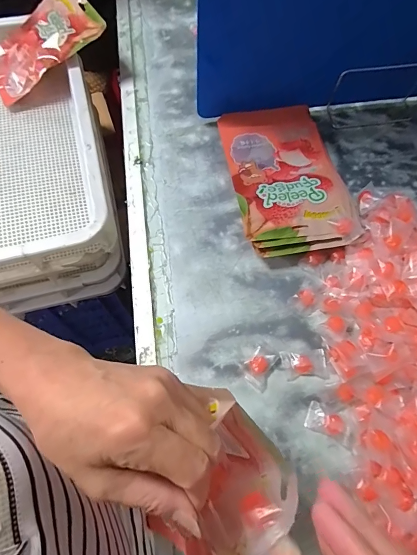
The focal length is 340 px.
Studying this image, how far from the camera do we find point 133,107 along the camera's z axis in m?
0.60

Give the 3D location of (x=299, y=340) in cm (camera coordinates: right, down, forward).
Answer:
(11.8, 8.2, 44.7)

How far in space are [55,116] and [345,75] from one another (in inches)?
19.28

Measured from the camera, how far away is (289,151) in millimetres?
548

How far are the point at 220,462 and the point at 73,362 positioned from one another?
0.13m

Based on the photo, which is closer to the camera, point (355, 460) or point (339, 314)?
point (355, 460)

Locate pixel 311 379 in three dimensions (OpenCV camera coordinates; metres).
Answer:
(0.130, 0.128, 0.430)

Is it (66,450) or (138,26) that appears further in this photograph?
(138,26)

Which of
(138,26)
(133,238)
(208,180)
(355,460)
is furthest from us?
(138,26)

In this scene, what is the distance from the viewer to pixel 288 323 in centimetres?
45.7

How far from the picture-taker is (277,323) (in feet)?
1.50

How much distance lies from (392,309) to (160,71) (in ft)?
1.92

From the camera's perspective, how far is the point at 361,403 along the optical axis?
1.332ft

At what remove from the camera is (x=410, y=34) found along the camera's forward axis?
61.1 centimetres

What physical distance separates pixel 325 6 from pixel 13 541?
0.73 metres

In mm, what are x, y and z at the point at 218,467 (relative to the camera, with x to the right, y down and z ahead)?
(7, 139, 250)

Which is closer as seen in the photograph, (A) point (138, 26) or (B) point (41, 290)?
(B) point (41, 290)

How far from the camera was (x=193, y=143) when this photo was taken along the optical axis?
57.7 centimetres

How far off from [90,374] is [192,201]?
372 mm

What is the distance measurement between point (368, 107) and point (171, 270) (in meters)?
0.47

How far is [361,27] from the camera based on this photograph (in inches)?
23.16

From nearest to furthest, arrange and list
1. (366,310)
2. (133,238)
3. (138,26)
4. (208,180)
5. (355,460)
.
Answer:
(355,460)
(366,310)
(133,238)
(208,180)
(138,26)

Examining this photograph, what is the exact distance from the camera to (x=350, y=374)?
1.349 ft
